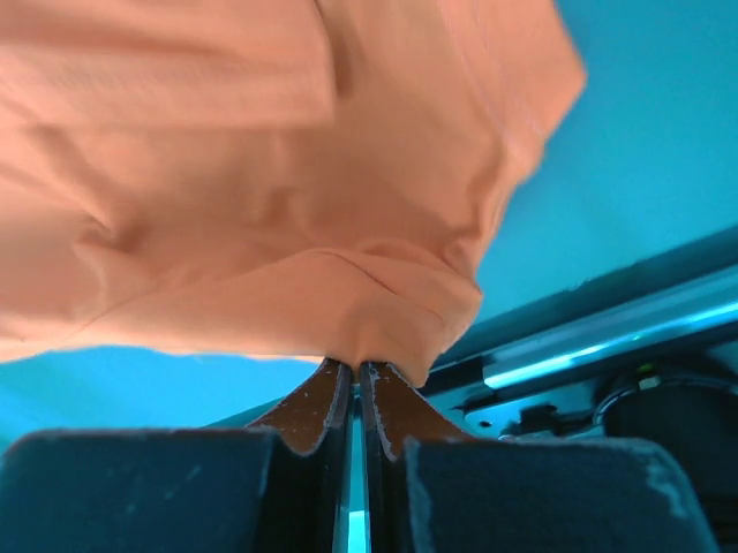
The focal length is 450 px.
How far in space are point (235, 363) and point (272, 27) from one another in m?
0.206

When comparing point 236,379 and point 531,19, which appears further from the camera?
point 236,379

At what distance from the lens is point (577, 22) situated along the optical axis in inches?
5.04

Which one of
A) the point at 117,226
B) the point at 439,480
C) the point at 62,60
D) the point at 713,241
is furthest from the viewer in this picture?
the point at 117,226

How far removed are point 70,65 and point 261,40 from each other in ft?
0.226

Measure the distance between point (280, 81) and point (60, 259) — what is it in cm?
13.6

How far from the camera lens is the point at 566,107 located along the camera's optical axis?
138mm

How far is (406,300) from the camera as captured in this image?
6.07 inches

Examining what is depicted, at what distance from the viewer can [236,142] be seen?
16.6cm

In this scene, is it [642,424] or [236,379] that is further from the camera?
[236,379]

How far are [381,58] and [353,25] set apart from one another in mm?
13

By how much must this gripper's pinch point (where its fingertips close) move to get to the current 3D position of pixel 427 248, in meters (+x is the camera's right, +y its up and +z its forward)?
(0.026, 0.032, 0.022)

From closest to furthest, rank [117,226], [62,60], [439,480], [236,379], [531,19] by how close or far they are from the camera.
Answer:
[439,480] < [531,19] < [62,60] < [117,226] < [236,379]

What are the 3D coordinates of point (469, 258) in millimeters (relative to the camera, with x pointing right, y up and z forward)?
(38, 8, 171)

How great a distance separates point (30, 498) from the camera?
30 mm

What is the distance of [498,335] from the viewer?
0.239 meters

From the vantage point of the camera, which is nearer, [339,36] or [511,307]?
[339,36]

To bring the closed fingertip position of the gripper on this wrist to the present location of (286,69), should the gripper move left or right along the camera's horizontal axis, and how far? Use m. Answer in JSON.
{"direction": "left", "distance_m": 0.023}

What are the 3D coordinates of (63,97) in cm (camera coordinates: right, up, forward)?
(-11.0, 6.6, 16.1)

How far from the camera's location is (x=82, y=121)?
0.551ft

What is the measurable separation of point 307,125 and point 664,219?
135 mm

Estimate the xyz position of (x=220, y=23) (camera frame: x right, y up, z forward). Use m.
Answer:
(-0.047, 0.082, 0.142)

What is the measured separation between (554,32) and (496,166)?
4.2 centimetres

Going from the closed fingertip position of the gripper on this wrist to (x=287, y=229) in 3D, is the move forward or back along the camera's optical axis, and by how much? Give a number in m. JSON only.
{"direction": "forward", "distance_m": 0.032}

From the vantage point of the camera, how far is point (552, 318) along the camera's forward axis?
222mm

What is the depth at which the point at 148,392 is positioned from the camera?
33.5 centimetres

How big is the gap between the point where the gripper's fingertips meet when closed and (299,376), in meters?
0.146
